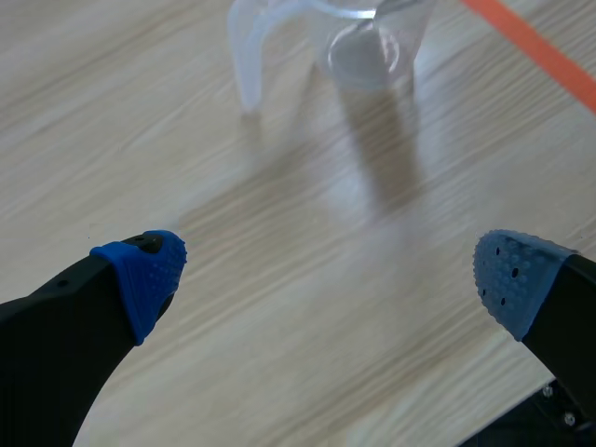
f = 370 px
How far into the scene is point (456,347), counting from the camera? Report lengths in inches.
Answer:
Its depth is about 8.1 inches.
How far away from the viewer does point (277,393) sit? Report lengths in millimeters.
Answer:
Close to 211 millimeters.
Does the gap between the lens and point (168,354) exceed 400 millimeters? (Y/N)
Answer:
N
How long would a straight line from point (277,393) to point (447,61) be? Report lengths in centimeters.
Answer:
Just about 25.5 centimeters.
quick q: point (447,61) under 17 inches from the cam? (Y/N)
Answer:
Y
